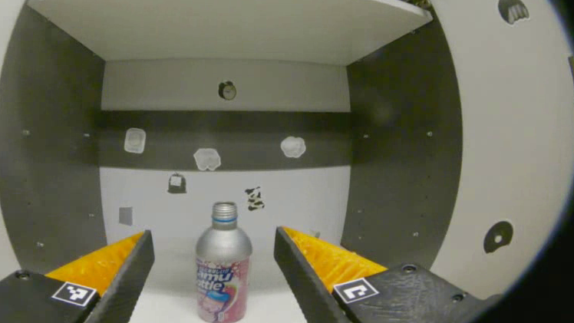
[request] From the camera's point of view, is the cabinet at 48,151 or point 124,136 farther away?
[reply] Point 124,136, I'd say.
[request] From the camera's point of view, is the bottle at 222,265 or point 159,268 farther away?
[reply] Point 159,268, I'd say.
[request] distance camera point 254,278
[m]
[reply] About 0.399 m.
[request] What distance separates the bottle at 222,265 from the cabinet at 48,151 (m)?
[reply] Roughly 0.251 m.
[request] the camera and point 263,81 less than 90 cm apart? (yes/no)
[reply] Yes.
